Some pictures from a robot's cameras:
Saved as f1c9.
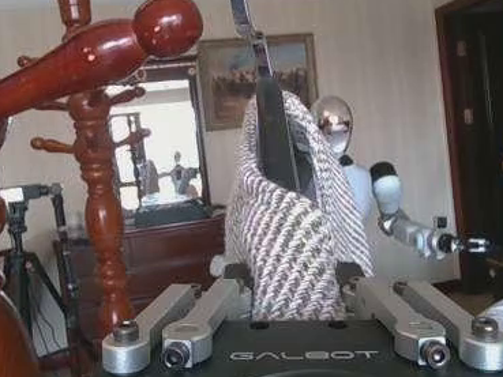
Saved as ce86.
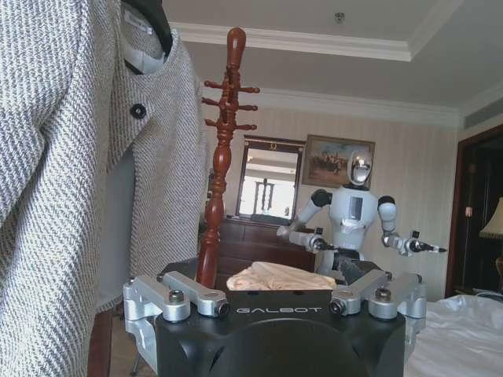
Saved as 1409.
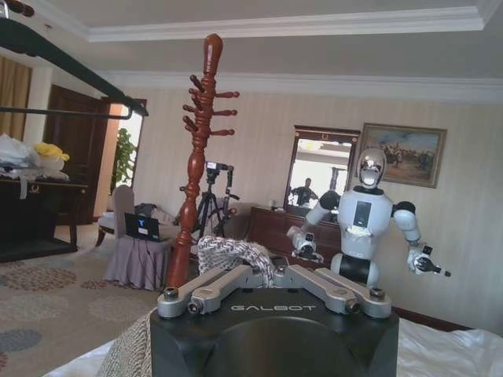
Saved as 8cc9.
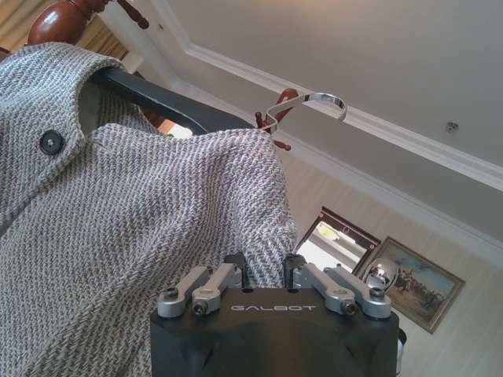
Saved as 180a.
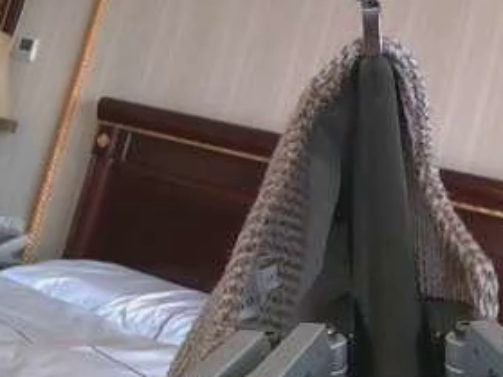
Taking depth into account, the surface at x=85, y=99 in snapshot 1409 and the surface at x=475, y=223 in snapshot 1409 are eighteen feet apart.
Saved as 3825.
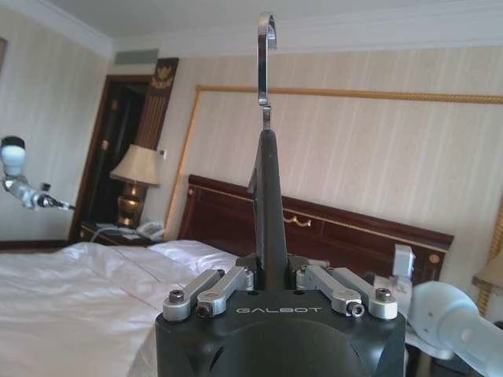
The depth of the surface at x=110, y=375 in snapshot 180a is four feet.
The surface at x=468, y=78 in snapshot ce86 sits ten feet from the camera.
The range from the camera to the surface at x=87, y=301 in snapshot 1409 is eight feet.
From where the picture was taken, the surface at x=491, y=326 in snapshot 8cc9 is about nine feet away.
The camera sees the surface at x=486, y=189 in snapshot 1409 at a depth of ten feet.
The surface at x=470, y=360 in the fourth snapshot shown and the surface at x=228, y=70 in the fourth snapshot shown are thirteen feet apart.
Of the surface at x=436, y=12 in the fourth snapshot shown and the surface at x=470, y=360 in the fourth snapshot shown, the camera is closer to the surface at x=436, y=12 in the fourth snapshot shown.
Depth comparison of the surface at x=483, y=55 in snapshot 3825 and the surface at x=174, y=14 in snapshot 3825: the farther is the surface at x=174, y=14 in snapshot 3825.
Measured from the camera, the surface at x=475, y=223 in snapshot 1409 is ten feet away.
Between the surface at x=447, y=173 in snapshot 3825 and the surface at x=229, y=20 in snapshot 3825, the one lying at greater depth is the surface at x=229, y=20 in snapshot 3825.
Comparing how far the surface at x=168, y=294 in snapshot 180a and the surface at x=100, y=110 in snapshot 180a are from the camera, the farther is the surface at x=100, y=110 in snapshot 180a.
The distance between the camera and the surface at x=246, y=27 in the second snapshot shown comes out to nine feet.
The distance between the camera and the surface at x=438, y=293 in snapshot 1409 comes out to ten feet.
